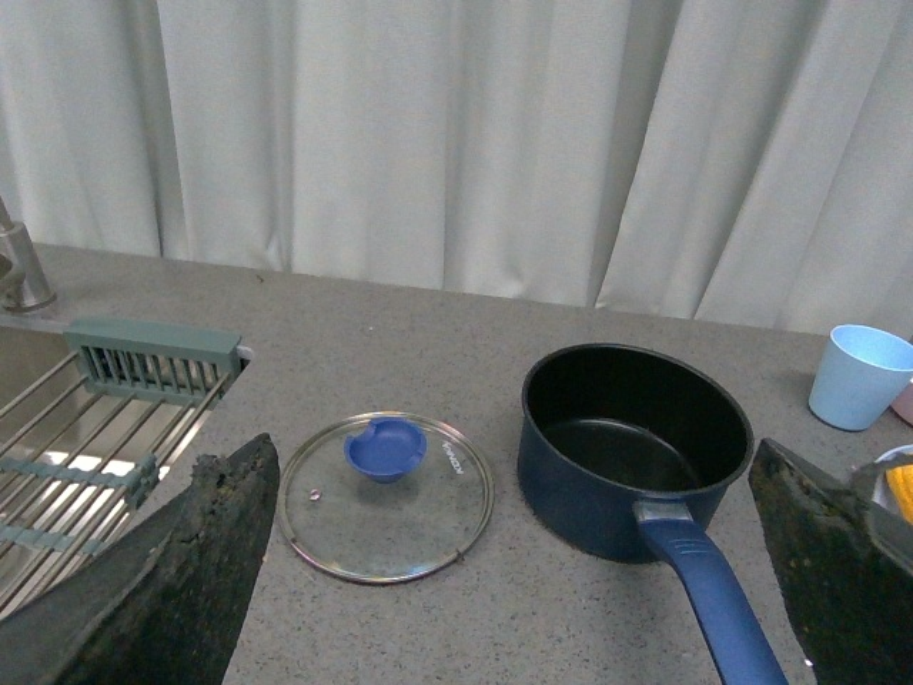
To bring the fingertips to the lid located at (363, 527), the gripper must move 0.079 m left, 0.257 m down and 0.221 m forward.
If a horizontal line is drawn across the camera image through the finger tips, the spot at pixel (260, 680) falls below it.
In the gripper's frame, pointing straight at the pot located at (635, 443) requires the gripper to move down.
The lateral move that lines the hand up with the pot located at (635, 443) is 0.151 m right.
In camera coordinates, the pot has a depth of 0.509 m.
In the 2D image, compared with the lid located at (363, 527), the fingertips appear higher.
